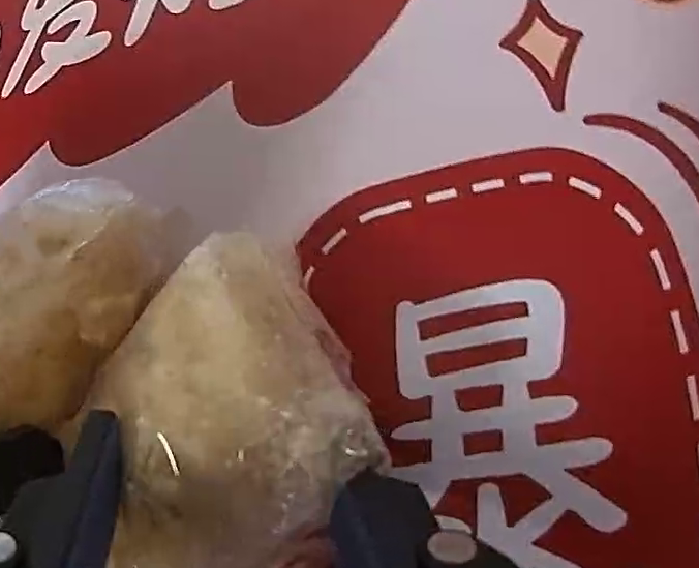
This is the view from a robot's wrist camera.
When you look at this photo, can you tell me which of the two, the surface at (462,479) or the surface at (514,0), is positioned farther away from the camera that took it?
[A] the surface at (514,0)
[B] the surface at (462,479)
A
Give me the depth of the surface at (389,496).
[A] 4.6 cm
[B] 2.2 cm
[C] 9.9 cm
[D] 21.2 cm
C
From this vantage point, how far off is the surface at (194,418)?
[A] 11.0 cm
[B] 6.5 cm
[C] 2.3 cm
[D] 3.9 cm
A
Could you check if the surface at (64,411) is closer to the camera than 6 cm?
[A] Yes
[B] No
B
